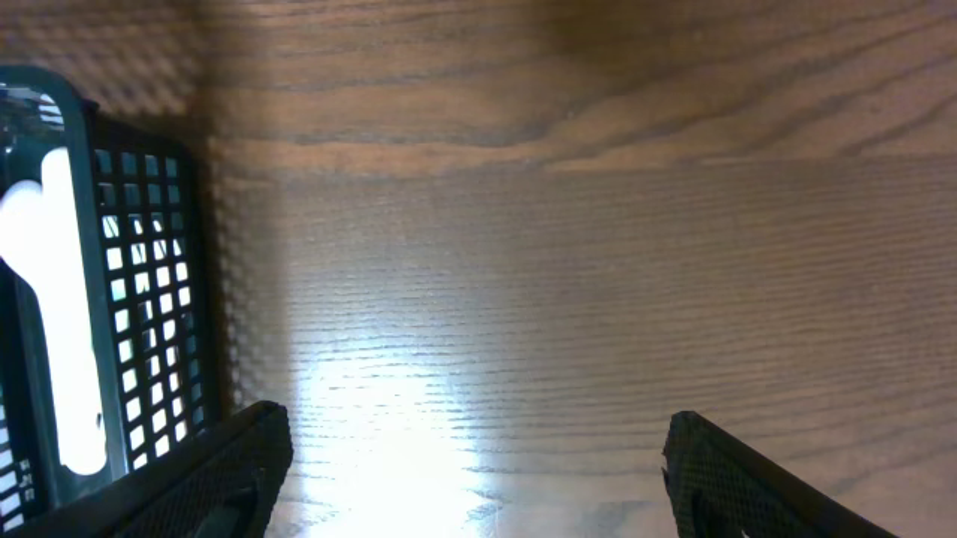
Along the gripper's own axes, the black basket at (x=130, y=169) is offset from the fingertips by 138 millimeters left, 27 millimeters up and 118 millimeters forward.
To center on the white plastic utensil handle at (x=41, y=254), the arm must translate left.
The forward distance from the fingertips along the gripper's axis to the white plastic utensil handle is 150 millimeters.
